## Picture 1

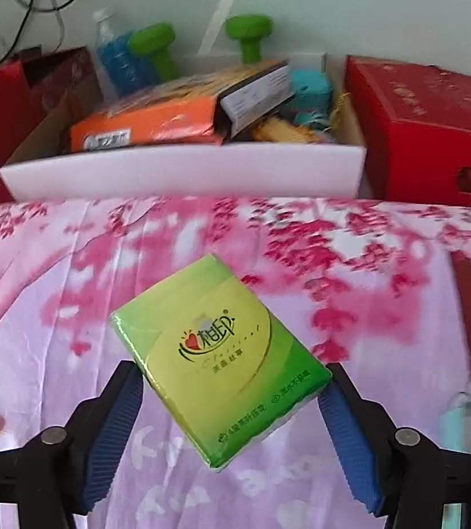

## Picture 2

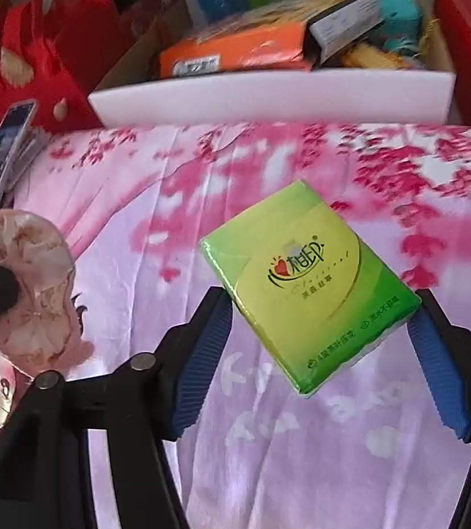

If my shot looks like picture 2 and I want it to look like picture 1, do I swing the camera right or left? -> right
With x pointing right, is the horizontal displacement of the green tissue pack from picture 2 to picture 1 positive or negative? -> negative
